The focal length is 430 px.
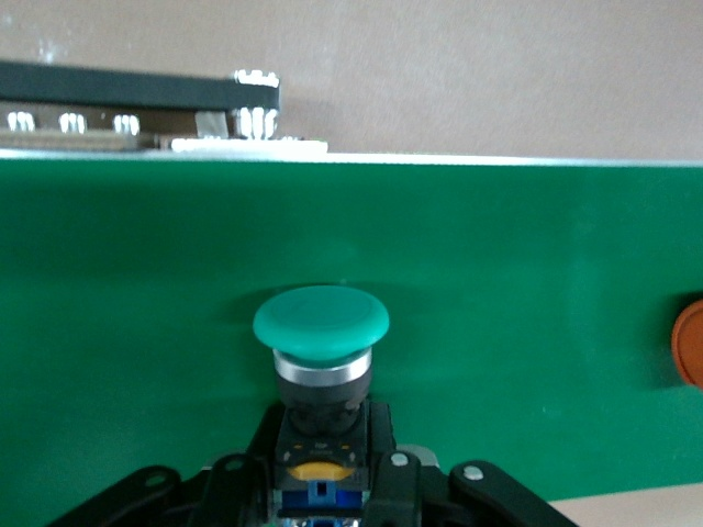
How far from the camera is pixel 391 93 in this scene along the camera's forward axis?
0.647 ft

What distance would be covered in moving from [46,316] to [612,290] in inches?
7.84

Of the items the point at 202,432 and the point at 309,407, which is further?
the point at 202,432

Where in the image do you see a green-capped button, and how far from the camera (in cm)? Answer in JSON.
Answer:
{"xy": [322, 328], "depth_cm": 11.9}

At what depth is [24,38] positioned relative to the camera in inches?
6.63

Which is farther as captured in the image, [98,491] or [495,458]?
[495,458]

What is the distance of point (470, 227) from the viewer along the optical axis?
0.147m

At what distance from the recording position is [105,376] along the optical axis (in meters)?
0.142

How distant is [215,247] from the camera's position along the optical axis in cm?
13.5

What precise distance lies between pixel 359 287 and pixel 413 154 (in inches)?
3.59

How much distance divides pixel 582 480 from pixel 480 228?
128 millimetres

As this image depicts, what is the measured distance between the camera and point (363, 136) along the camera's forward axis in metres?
0.201

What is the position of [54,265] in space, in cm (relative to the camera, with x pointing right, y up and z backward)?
(-9.2, 0.1, -12.9)

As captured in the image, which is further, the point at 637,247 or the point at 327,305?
the point at 637,247

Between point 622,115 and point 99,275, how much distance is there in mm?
250

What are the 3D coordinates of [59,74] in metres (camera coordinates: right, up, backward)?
(-0.089, 0.058, -0.127)

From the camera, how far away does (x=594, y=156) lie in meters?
0.224

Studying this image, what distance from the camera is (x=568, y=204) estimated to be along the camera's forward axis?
0.150 m
